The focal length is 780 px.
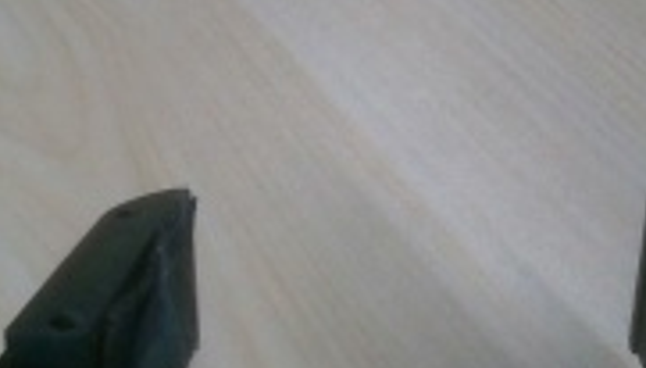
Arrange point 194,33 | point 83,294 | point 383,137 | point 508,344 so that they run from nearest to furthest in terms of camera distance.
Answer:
1. point 83,294
2. point 508,344
3. point 383,137
4. point 194,33

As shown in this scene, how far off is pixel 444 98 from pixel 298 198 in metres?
0.034

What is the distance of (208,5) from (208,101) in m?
0.026

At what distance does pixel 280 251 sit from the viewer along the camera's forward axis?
0.143m

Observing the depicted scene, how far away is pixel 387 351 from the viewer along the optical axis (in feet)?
0.429

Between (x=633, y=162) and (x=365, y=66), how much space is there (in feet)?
0.180

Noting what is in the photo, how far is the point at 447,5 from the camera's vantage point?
16.0 centimetres

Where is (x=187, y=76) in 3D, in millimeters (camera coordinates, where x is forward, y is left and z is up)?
(165, 28, 23)

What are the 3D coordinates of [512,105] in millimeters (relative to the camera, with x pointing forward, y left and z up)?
(147, -36, 15)

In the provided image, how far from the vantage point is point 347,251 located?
14.0cm

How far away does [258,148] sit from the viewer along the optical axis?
153 mm

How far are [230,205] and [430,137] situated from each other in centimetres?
4.0

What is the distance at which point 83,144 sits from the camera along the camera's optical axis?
0.162 meters

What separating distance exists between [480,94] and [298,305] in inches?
2.10

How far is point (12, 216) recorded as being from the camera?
15.8 centimetres

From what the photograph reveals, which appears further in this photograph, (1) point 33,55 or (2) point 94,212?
(1) point 33,55

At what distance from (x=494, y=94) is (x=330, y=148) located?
1.31 inches

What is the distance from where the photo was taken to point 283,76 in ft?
0.526

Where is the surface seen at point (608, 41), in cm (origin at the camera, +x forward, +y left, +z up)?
(14.9, -5.5, 2.8)

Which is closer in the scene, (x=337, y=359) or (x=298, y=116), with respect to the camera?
(x=337, y=359)

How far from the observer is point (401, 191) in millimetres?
144

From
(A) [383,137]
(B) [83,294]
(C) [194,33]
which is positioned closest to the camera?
(B) [83,294]

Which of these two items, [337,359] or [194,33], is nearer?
[337,359]
